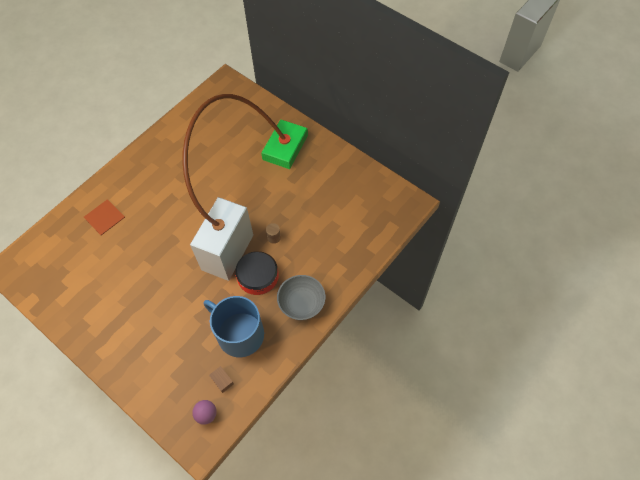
* **pixel (376, 474) depth:** 1.83 meters
* **sensor-to-cylinder near (273, 233) distance:** 1.23 meters
* **distance from camera to the bowl near (301, 297):** 1.19 meters
* **proximity winner pixel (6, 1) vs the can near (257, 273):** the can near (257, 273)
* **dist the can near (257, 273) to the cylinder near (273, 233):** 0.09 meters
* **camera-to-tile near (104, 217) distance:** 1.29 meters
* **point-to-point distance the tile near (104, 217)–the bowl near (301, 297):** 0.47 meters
* **range to pixel (210, 176):** 1.34 meters
